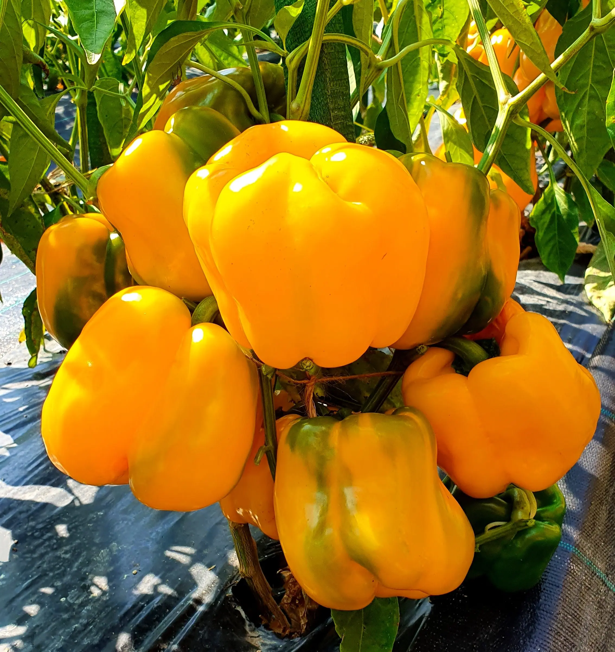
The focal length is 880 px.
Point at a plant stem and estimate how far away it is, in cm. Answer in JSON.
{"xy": [257, 578], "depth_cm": 48.1}
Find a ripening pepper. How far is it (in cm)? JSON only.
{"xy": [309, 242], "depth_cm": 32.2}
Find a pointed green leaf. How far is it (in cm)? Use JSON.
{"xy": [486, 116], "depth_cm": 44.5}
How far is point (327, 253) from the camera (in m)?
0.33
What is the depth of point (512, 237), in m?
0.40
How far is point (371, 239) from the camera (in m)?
0.33
